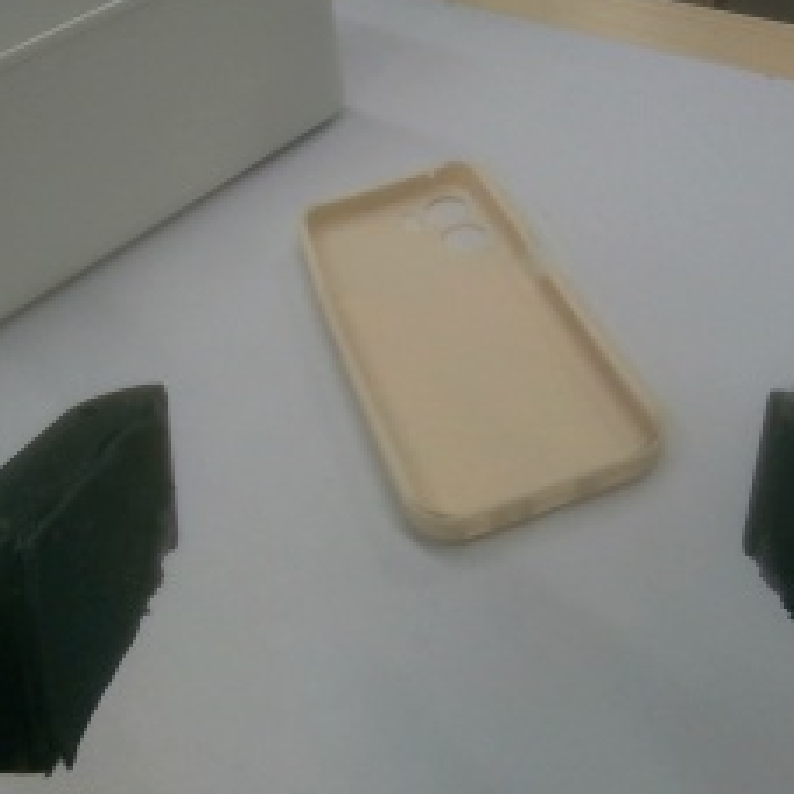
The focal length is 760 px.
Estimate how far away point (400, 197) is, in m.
0.33
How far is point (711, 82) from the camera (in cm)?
35.7
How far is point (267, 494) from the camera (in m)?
0.24
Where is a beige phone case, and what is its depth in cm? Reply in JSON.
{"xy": [508, 407], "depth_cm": 24.6}
